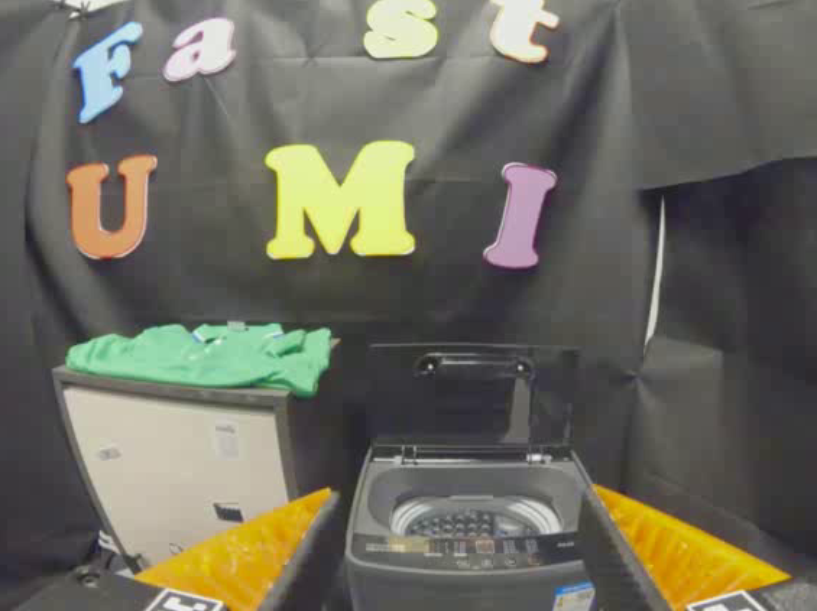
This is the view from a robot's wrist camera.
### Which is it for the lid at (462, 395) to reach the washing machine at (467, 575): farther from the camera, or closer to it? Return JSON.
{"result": "closer"}

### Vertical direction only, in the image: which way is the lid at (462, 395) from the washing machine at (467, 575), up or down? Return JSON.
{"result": "up"}

